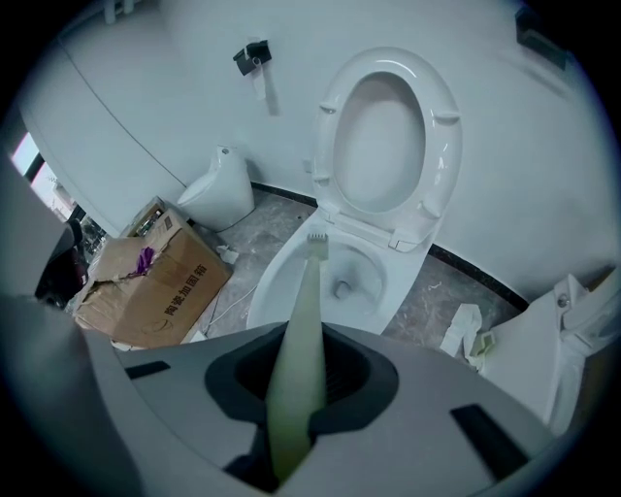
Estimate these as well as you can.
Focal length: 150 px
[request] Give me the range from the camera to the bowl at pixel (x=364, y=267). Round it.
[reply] It's roughly 50 centimetres from the lens.
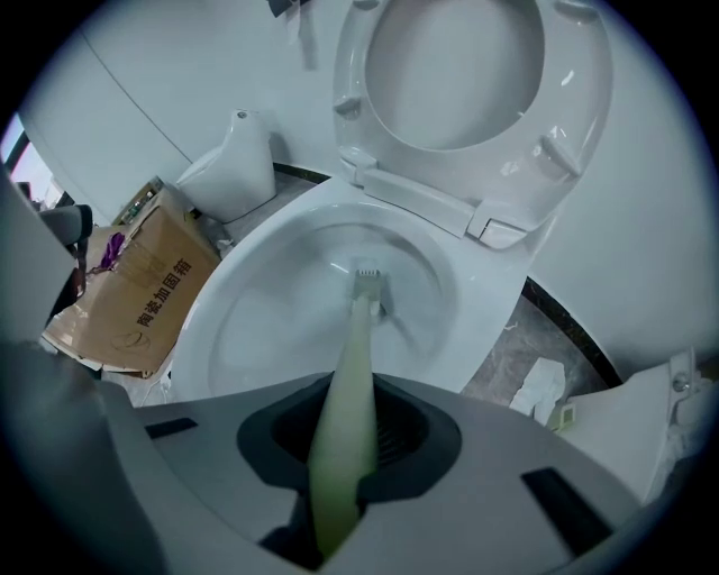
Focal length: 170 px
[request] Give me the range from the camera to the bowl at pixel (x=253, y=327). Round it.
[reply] It's roughly 26 centimetres from the lens.
